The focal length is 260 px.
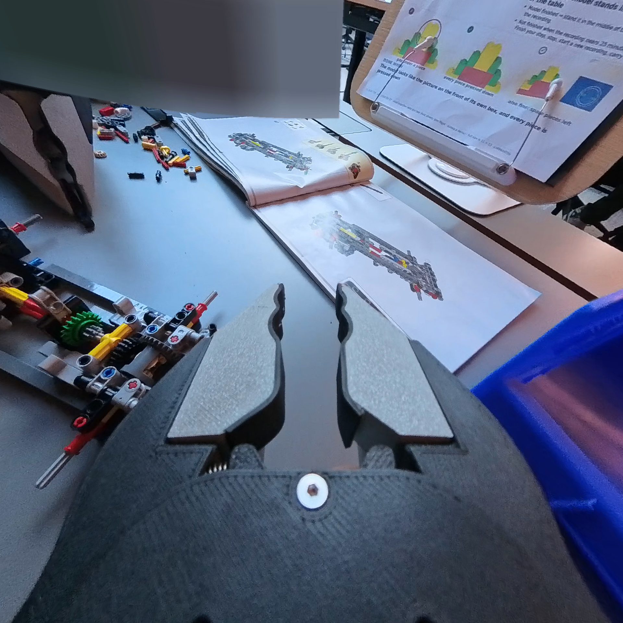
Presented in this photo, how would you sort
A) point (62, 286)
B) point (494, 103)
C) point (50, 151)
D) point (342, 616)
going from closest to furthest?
point (342, 616) → point (62, 286) → point (50, 151) → point (494, 103)

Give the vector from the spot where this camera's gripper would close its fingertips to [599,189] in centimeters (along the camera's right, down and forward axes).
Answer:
(180.1, -75.2, 148.1)

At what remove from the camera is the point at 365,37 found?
1.891 meters

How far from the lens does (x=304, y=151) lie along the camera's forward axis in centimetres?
38.7

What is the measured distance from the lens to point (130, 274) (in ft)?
0.718

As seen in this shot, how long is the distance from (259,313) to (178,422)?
2.04 inches

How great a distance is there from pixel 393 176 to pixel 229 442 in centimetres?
45.5

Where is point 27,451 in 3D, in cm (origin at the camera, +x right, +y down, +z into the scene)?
(-14.9, 7.3, 13.7)

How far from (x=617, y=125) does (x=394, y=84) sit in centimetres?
24.9

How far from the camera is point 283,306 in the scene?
0.418 ft

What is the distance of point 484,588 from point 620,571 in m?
0.151

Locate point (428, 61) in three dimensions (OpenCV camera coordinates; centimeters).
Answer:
(15.0, -32.2, 33.7)

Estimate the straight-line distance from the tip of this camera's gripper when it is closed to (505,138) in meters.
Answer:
0.322

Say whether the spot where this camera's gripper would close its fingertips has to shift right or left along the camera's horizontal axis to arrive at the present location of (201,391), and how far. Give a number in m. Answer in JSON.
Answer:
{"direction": "left", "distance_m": 0.031}

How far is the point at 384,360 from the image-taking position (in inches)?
3.35

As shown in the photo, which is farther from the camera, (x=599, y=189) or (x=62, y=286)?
(x=599, y=189)

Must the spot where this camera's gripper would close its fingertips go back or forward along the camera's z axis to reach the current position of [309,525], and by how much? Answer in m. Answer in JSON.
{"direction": "back", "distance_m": 0.107}

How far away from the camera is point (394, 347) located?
0.298ft

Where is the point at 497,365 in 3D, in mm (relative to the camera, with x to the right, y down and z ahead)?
(155, 45, 218)

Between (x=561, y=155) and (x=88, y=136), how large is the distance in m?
0.475

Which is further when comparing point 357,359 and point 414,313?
point 414,313

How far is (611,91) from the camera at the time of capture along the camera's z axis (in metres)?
0.254

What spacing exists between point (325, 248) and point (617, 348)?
0.294 meters

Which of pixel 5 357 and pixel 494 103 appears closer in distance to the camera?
pixel 5 357

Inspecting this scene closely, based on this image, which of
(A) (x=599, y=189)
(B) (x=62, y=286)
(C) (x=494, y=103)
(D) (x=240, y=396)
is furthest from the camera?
(A) (x=599, y=189)

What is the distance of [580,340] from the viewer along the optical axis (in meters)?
0.166

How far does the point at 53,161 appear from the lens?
261 millimetres
